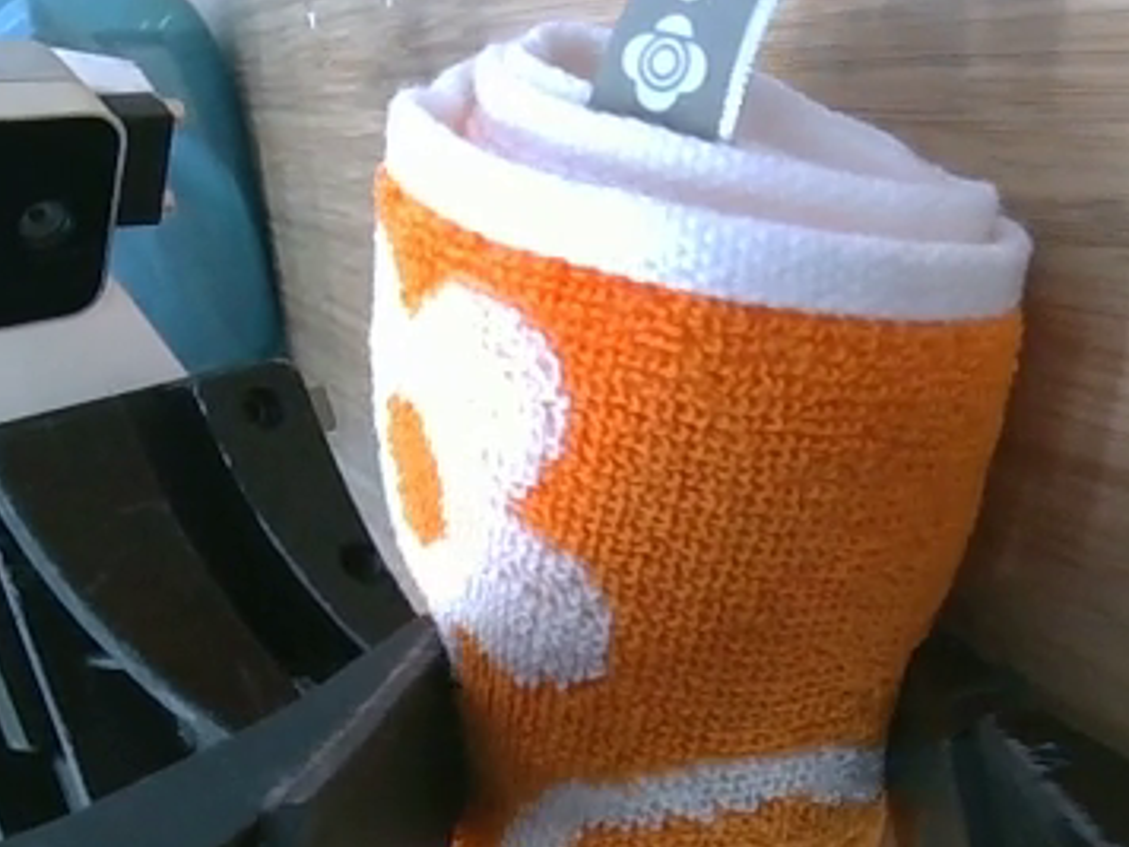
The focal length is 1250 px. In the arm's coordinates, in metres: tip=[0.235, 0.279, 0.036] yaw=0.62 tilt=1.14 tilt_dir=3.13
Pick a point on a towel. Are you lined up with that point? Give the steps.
Towel: at (696, 375)
Spot straight below the gripper: (849, 619)
Error right in the picture ≈ 0.034 m (measured in the arm's xy plane; from this camera angle, the point appears left of the landing spot)
Error up in the picture ≈ 0.042 m
Picture right, in the arm's axes = (cos(yaw), sin(yaw)) = (cos(0.62), sin(0.62)) = (0.814, 0.581)
Picture up, in the arm's axes = (-sin(yaw), cos(yaw)) = (-0.581, 0.814)
Move = error right × picture right + error up × picture up = 0.034 × (0.814, 0.581) + 0.042 × (-0.581, 0.814) = (0.003, 0.054) m
Goal = tip + move = (0.235, 0.279) + (0.003, 0.054) = (0.238, 0.333) m
Distance to move = √(0.003² + 0.054²) = 0.054 m
Lined up (within 0.02 m)? 0.054 ≥ 0.02, so no
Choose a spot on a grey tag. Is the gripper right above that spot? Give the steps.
Grey tag: at (680, 52)
Spot straight below the gripper: (849, 619)
Error right in the picture ≈ 0.023 m (measured in the arm's xy plane; from this camera angle, the point appears left of the landing spot)
Error up in the picture ≈ 0.067 m
Picture right, in the arm's axes = (cos(yaw), sin(yaw)) = (cos(0.62), sin(0.62)) = (0.814, 0.581)
Picture up, in the arm's axes = (-sin(yaw), cos(yaw)) = (-0.581, 0.814)
Move = error right × picture right + error up × picture up = 0.023 × (0.814, 0.581) + 0.067 × (-0.581, 0.814) = (-0.020, 0.068) m
Goal = tip + move = (0.235, 0.279) + (-0.020, 0.068) = (0.215, 0.347) m
Distance to move = √((-0.020)² + 0.068²) = 0.071 m
Lined up (within 0.02 m)? 0.071 ≥ 0.02, so no
